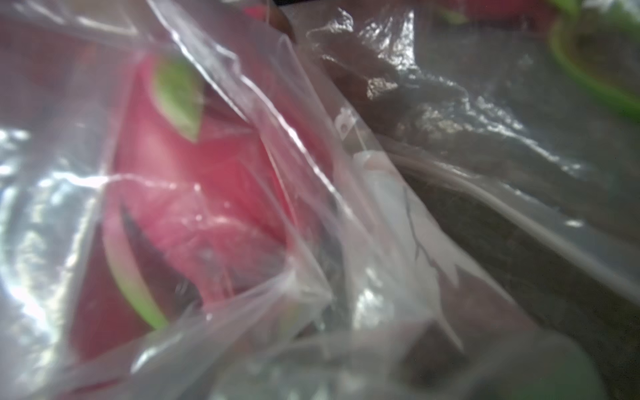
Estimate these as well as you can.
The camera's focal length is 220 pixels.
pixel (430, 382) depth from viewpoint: 2.7 in.
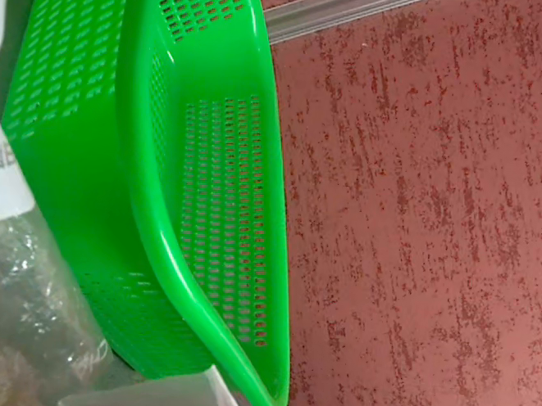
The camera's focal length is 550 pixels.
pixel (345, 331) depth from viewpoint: 30.6 in.
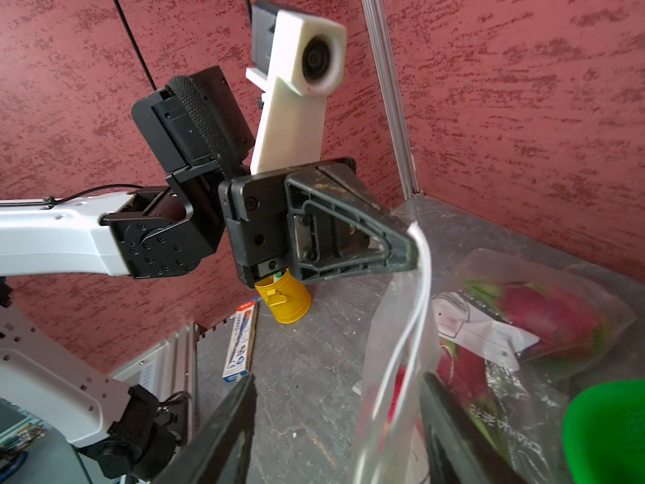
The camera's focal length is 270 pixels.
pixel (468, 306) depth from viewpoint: 14.7 in.
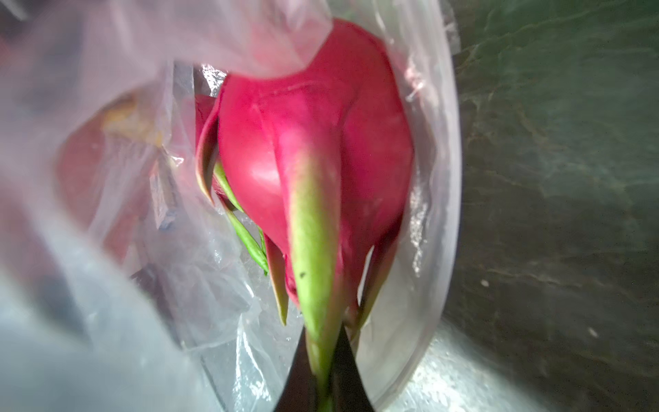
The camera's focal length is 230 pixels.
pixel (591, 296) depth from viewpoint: 3.8 in.
